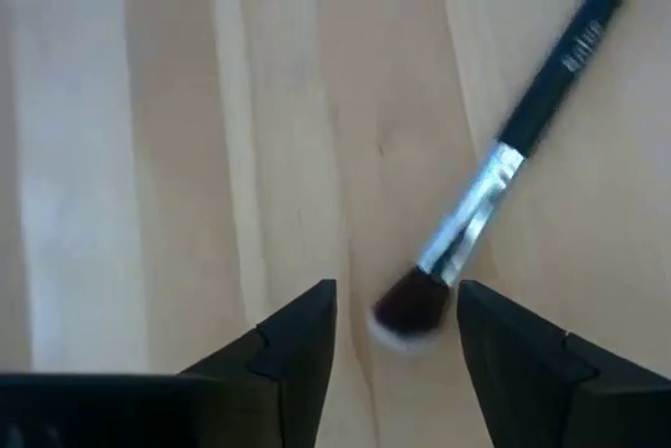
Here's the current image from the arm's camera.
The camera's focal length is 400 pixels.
Operator: Which half of the frame is the better place to drop a tool that must not touch the handle, right or left?
Robot: left
Operator: Starting a slow upward pan at the bottom of the picture, which would a viewer see before the other: the handle or the tuft?
Robot: the tuft
Operator: Which way should the handle slide to reach the farther side edge of the photo, right or left?
Robot: left
Operator: If this photo were turned upside down, which would then appear higher in it: the handle or the tuft?
Robot: the tuft
